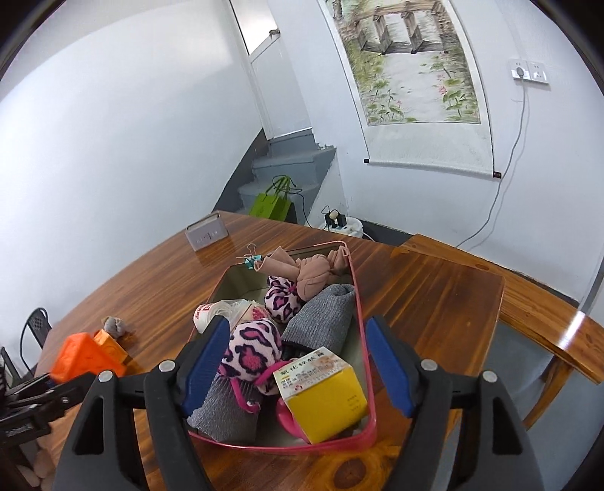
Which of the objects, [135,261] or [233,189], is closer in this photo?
[135,261]

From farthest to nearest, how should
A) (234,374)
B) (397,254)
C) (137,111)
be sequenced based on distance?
(137,111) → (397,254) → (234,374)

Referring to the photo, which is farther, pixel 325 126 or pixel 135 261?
pixel 325 126

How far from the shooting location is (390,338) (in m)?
0.09

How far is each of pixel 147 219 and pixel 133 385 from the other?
2019 millimetres

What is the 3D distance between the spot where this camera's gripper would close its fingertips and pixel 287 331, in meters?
0.10

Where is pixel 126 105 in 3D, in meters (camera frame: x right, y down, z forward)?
(-1.402, -1.249, 1.201)

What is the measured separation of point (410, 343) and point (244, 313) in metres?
0.18

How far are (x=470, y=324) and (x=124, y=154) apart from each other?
7.113ft

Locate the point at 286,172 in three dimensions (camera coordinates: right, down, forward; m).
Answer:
(-0.079, -0.643, 1.676)

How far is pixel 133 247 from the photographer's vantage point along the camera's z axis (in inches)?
63.91

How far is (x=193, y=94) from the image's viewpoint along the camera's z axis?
1.51 meters

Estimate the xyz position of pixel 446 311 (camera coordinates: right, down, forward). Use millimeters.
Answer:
(172, 62, 222)

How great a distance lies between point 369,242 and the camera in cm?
39.2

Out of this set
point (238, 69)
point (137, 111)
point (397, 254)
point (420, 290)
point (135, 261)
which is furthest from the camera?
point (238, 69)

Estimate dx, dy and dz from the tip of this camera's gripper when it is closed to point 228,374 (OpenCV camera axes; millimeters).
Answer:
(-53, 51, 25)

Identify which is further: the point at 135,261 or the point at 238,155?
the point at 238,155

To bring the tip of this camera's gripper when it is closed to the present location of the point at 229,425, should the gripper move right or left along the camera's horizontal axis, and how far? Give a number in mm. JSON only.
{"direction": "left", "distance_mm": 50}

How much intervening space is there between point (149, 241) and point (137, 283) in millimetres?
1421

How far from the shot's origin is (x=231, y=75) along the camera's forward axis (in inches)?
63.92

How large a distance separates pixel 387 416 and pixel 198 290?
390 mm

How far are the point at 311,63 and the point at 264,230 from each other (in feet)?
4.25

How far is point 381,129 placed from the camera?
104.7 cm

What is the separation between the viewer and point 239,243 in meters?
0.56

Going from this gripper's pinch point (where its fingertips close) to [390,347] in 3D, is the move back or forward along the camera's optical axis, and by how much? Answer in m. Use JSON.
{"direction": "back", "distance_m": 0.043}

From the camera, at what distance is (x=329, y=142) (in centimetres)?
143.3

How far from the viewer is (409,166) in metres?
1.04
